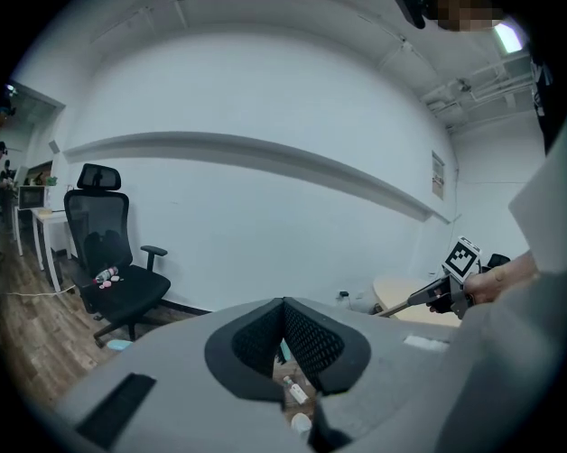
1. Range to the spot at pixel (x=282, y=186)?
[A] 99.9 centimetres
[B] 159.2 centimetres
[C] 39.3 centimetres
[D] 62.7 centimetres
[A] 99.9 centimetres
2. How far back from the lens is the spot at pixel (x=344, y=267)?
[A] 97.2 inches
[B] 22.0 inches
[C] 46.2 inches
[C] 46.2 inches
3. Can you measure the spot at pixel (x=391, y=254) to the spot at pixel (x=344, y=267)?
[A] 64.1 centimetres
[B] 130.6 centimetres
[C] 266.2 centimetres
[A] 64.1 centimetres
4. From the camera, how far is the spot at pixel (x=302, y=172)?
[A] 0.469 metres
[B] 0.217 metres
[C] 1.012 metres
[C] 1.012 metres
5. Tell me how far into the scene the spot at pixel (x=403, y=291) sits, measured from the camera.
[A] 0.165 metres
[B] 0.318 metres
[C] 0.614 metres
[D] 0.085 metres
[C] 0.614 metres
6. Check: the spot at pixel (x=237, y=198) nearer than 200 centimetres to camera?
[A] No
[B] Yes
[B] Yes
